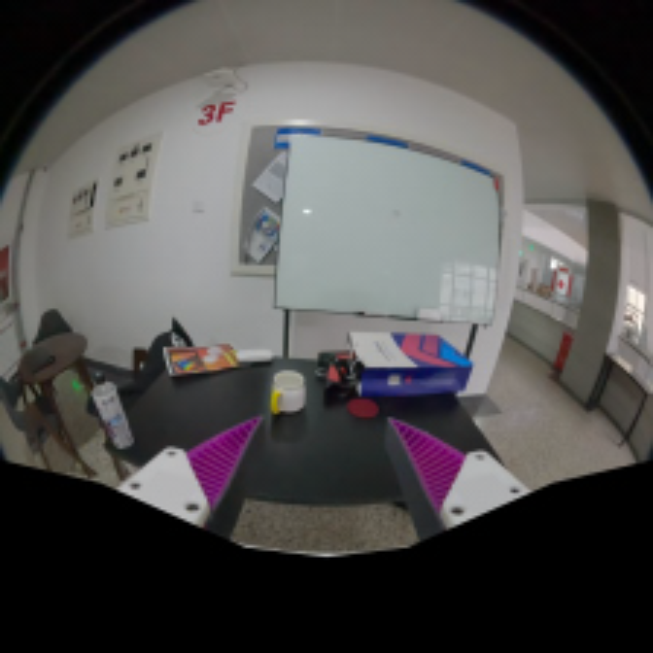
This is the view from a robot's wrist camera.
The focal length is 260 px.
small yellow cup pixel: <287, 392>
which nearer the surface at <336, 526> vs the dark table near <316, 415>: The dark table near <316, 415>
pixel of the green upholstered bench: Can't see any green upholstered bench
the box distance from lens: 31.1 in
